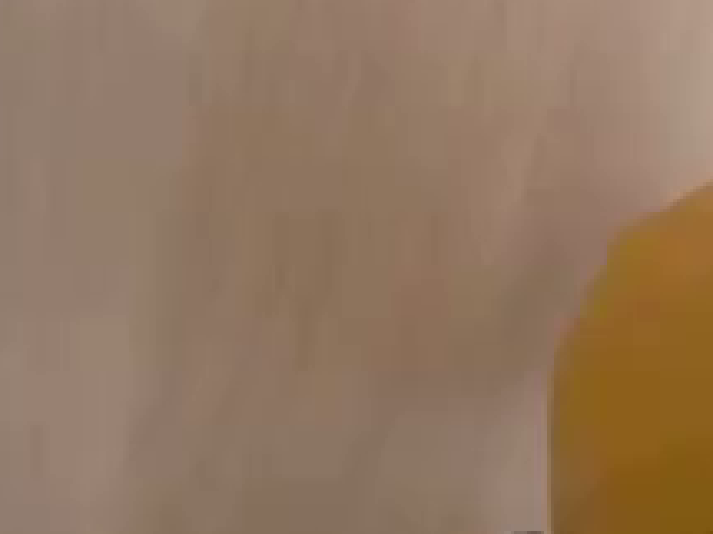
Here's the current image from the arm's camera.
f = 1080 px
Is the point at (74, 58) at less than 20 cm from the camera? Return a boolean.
True
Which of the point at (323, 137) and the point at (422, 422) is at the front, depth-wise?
point at (323, 137)
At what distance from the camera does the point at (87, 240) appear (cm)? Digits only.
14.2
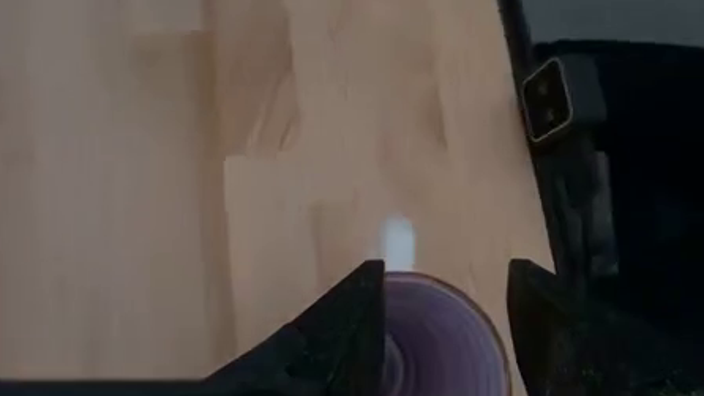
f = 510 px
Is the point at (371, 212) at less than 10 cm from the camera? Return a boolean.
False
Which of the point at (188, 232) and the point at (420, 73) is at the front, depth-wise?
point at (188, 232)
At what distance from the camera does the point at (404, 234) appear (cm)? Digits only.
30.6
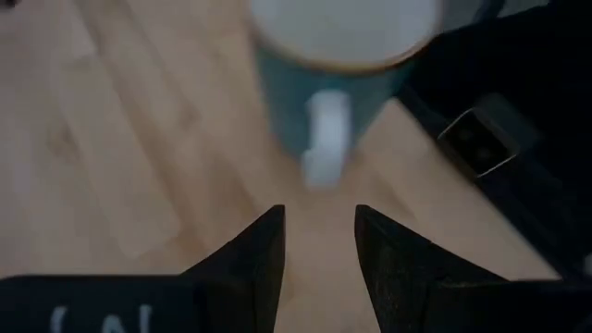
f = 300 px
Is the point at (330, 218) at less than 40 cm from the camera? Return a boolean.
True
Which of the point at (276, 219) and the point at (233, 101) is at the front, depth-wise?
point at (276, 219)
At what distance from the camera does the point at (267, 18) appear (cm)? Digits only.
13.0
